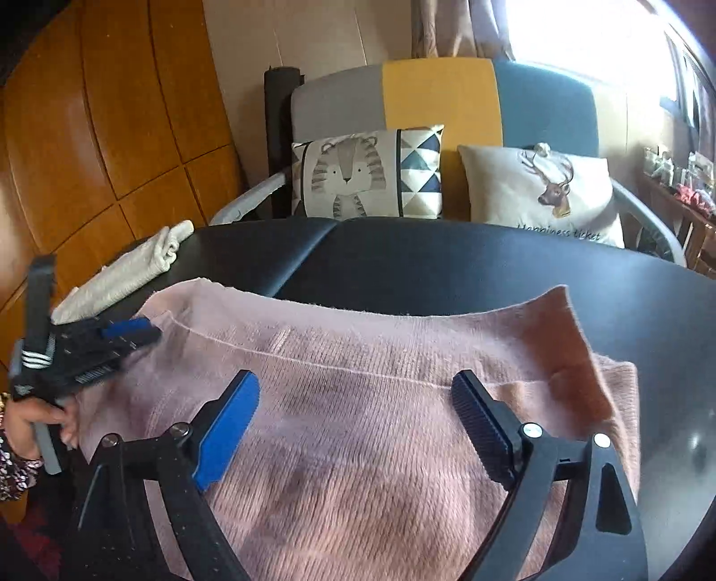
Which has the larger distance to the camera, the spot at pixel <415, 260> or the spot at pixel <199, 267>? -> spot at pixel <199, 267>
What distance is the spot at pixel <347, 305> from the camera at in cm? -> 29.1
How long would a straight line from the spot at pixel <347, 305> to the spot at pixel <575, 275> be in cm? -> 28.3
If I'm looking through this camera, how far away is the spot at pixel <406, 142> in cm? -> 69.5
